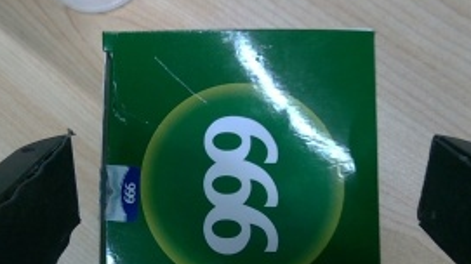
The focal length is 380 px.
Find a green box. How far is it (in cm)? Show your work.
Pixel: (240, 244)
Edge pixels: (103, 181), (376, 181)
Size in pixels = 376 - 103 = 273 px
Real size ≈ 7.2 cm
Distance = focal length * real size / size in pixels = 380 * 7.2 / 273 = 10.0 cm
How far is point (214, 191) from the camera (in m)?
0.10
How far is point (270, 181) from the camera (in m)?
0.10
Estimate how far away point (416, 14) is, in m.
0.18
